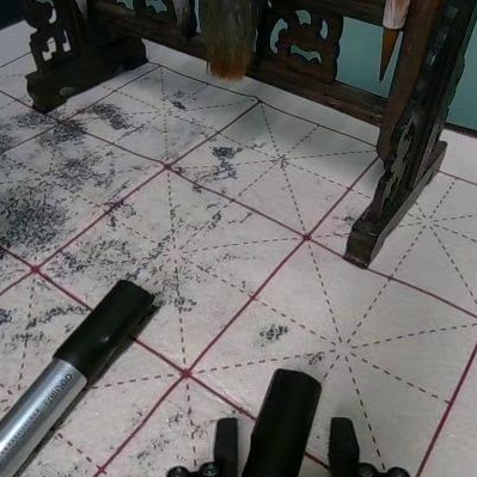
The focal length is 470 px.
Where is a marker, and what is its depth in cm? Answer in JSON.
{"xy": [96, 341], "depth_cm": 19.4}
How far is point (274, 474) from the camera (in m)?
0.16
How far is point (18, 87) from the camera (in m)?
0.35
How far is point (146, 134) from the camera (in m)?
0.31
